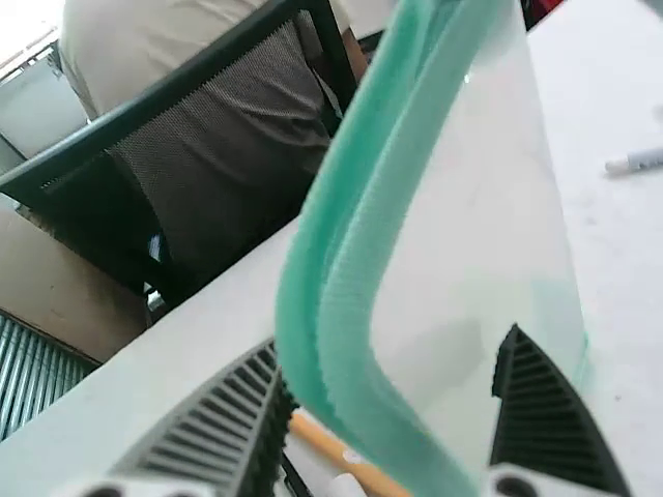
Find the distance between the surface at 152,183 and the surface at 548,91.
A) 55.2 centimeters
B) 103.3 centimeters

A

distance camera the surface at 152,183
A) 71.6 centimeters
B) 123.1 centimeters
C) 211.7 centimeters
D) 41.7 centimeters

A

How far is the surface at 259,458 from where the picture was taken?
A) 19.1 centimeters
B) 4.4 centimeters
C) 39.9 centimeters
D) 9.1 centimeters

D

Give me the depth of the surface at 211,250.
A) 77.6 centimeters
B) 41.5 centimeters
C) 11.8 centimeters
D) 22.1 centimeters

A

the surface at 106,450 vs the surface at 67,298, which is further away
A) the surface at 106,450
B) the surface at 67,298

B

